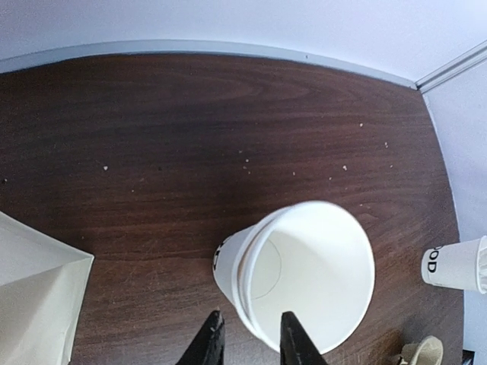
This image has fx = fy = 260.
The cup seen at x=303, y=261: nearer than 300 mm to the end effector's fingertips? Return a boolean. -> true
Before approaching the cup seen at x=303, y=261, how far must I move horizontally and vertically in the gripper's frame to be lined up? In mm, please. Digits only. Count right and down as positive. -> [42, 52]
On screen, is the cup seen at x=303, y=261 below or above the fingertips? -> above
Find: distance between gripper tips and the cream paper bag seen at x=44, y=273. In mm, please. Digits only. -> 102
